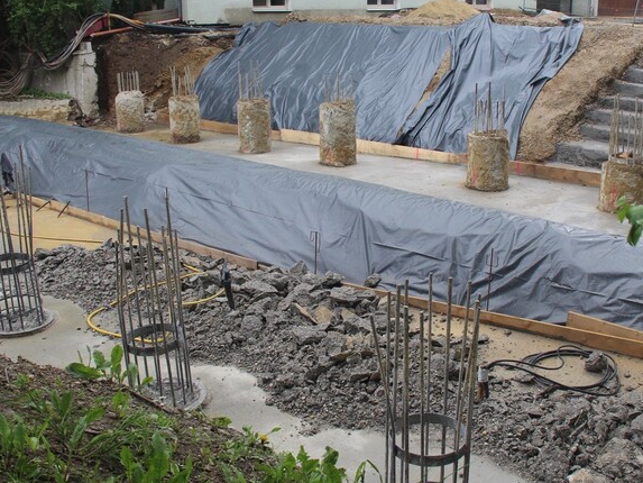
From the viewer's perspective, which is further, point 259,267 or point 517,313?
point 259,267

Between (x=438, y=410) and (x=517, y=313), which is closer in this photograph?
(x=438, y=410)

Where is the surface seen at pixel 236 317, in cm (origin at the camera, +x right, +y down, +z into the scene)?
(-95, 84, 883)

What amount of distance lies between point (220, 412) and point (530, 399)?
9.25 ft

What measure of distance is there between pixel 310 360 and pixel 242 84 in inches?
524

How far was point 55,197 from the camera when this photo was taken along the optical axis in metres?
14.2

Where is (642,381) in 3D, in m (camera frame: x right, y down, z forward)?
(3.14, 1.37, 7.62)

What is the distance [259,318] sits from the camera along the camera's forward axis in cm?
860

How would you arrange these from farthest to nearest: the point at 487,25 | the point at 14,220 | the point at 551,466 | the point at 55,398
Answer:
1. the point at 487,25
2. the point at 14,220
3. the point at 551,466
4. the point at 55,398

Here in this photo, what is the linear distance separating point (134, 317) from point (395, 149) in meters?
8.26

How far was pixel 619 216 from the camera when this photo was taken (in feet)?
9.00

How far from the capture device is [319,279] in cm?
943

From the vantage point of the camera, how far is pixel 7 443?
141 inches

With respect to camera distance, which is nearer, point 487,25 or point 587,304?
point 587,304

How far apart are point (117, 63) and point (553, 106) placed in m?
11.9

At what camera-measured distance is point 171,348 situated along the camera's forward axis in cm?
697

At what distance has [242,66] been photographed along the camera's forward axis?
20.3 m

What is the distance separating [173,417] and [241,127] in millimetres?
12323

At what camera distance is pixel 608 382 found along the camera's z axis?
7468 mm

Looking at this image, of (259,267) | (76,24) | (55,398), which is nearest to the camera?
(55,398)

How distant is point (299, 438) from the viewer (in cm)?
674

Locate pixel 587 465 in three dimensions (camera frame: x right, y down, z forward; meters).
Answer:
(2.06, 1.73, 6.03)

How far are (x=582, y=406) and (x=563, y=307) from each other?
2.24m
